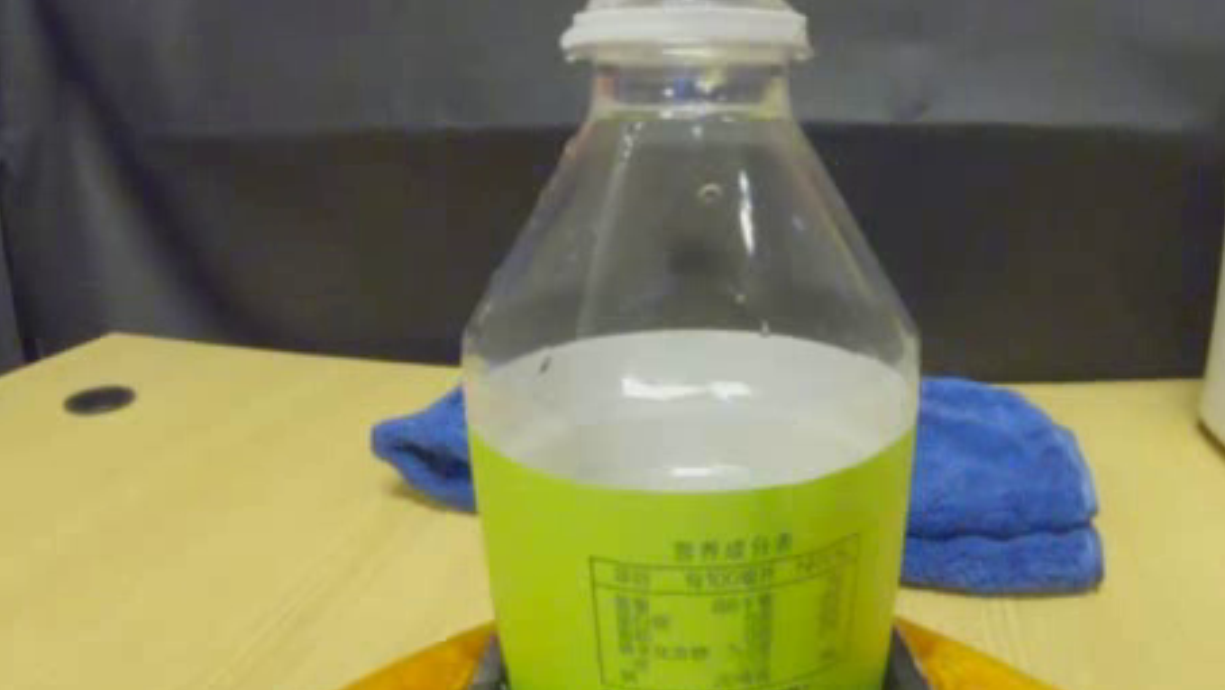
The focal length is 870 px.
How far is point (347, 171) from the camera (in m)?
0.624
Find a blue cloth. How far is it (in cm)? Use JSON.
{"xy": [999, 477], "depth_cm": 31.5}
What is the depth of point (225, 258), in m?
0.684
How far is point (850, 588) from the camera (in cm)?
10.0
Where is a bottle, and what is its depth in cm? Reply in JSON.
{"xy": [688, 342], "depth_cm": 9.6}
